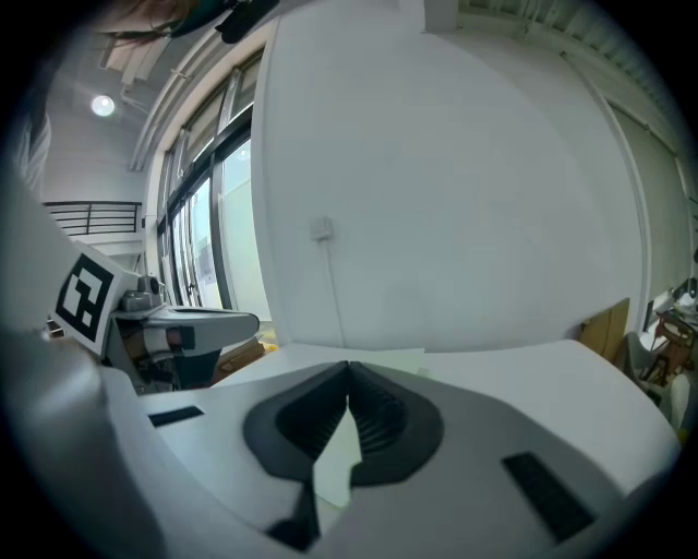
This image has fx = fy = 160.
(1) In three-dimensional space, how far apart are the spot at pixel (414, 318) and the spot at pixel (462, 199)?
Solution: About 45.8 centimeters.
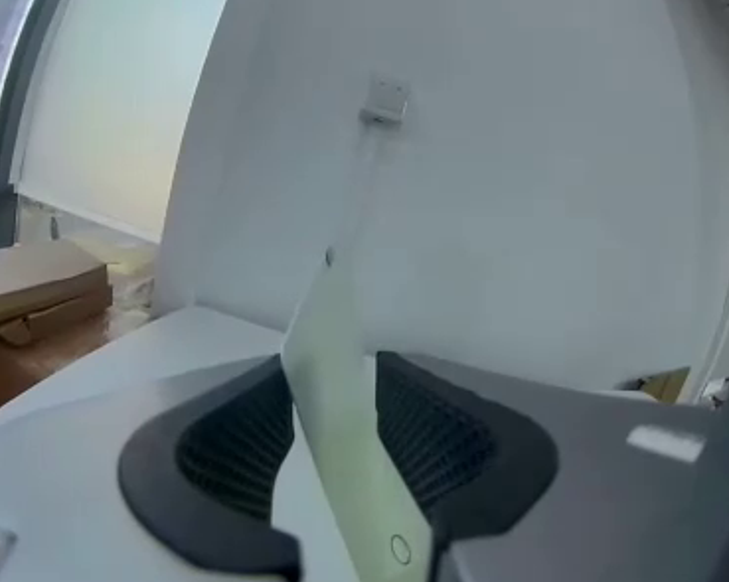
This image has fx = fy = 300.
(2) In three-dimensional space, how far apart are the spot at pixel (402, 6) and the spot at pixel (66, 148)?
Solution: About 119.6 centimeters.
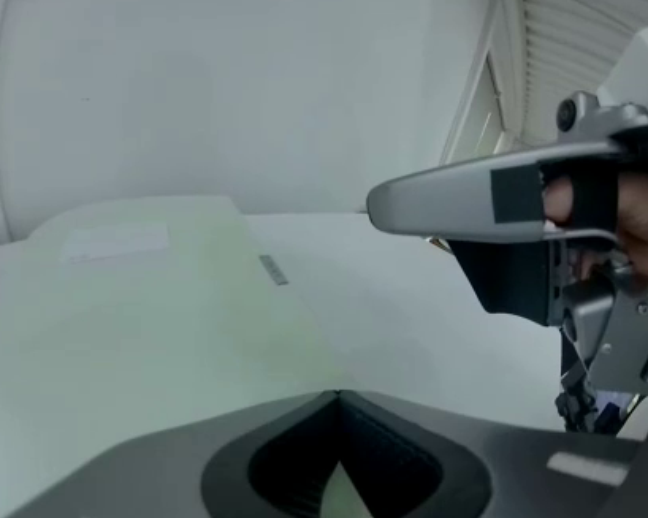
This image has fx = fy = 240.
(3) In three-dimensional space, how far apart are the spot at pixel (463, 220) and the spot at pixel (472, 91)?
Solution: About 190.9 centimeters.
